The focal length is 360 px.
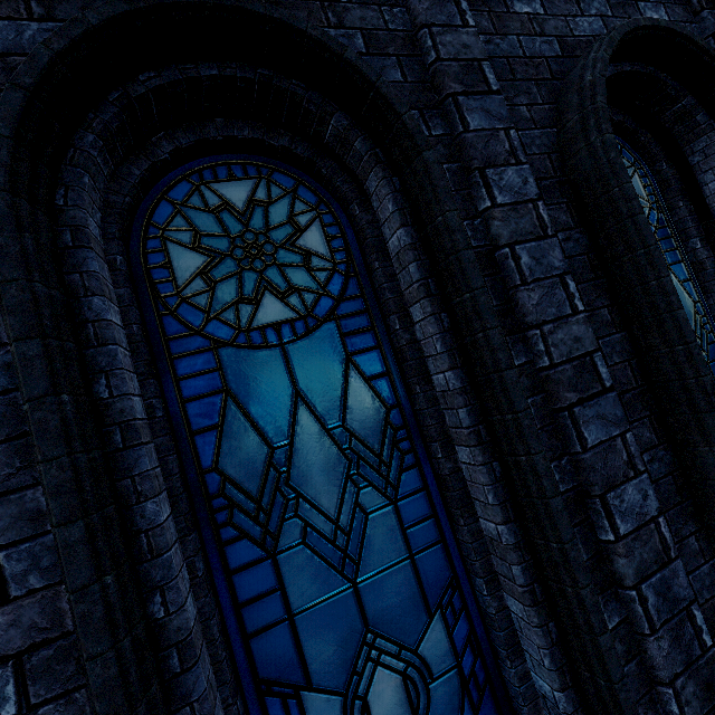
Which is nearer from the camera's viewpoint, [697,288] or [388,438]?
[388,438]

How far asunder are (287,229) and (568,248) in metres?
1.77

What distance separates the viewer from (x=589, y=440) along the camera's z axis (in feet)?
6.43

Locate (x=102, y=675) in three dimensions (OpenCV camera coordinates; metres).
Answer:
(-0.75, 0.94, 1.05)

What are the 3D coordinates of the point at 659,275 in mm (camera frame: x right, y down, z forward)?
(1745, -474, 2064)

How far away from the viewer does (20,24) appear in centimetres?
158

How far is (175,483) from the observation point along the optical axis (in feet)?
5.56

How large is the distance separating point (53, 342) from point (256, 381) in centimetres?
92

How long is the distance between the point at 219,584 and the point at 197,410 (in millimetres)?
863

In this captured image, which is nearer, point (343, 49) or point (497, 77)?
point (343, 49)

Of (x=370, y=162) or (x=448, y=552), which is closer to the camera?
(x=370, y=162)

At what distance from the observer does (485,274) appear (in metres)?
2.05

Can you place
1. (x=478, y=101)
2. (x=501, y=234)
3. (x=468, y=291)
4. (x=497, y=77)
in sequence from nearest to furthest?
(x=468, y=291) < (x=501, y=234) < (x=478, y=101) < (x=497, y=77)

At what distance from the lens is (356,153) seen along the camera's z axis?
1.96 metres

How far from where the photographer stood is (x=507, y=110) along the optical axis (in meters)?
2.24

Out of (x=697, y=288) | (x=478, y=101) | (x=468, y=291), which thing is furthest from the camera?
(x=697, y=288)

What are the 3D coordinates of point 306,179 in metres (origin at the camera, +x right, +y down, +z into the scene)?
(-0.33, -1.14, 2.29)

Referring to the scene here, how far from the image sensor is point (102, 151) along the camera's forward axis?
1.58 m

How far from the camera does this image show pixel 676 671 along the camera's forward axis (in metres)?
1.85

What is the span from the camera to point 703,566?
211 centimetres

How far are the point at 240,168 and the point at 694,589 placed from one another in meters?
3.64

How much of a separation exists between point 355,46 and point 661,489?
3176 mm

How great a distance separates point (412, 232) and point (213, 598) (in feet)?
6.81
